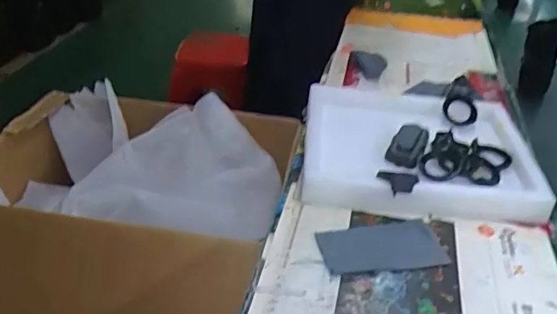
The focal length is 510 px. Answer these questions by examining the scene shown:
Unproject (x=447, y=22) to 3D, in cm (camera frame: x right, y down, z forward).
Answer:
(47.7, -37.9, 143.3)

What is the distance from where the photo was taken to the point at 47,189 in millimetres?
1064

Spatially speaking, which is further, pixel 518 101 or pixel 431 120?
pixel 518 101

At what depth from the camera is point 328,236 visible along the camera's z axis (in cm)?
68.7

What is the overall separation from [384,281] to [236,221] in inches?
14.53

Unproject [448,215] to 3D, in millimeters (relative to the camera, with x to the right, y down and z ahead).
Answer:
(243, 83, 726)

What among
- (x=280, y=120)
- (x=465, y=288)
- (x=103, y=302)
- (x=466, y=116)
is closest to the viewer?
(x=465, y=288)

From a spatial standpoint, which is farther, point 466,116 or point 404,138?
point 466,116

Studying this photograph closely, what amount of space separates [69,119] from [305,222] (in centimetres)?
66.0

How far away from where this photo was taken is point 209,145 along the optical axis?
98.0 cm

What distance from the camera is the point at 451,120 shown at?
0.924 meters

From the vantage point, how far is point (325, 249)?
0.665 metres

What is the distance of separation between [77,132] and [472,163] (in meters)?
0.818

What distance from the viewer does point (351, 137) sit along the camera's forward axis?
36.64 inches

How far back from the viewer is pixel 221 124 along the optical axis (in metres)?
0.985

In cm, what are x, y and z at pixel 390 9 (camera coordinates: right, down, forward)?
(32.9, -43.5, 149.3)

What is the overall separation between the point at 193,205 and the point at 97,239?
196 mm

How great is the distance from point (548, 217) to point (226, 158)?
0.556 m

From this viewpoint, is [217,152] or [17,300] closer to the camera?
[17,300]

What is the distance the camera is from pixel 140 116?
1.101 m

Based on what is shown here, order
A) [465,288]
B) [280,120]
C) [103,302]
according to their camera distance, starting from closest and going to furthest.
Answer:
[465,288] < [103,302] < [280,120]

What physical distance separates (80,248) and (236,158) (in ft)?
1.091

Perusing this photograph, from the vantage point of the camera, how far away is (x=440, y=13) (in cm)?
156.9
